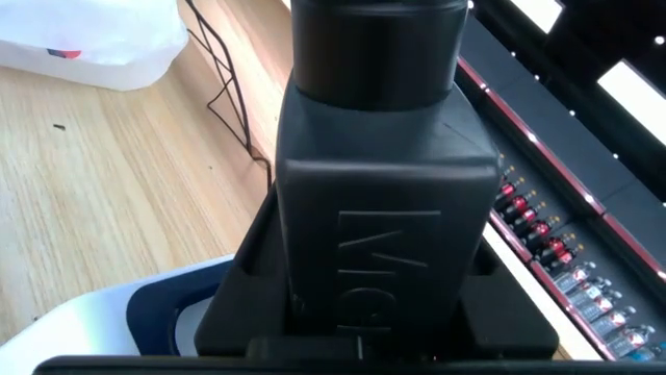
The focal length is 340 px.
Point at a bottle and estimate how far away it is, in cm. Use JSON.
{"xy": [572, 277], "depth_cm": 175.3}
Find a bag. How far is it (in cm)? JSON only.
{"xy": [107, 43], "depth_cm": 21.5}
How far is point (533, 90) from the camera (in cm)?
204.3
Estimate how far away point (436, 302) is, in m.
0.071
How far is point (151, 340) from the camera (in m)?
0.099
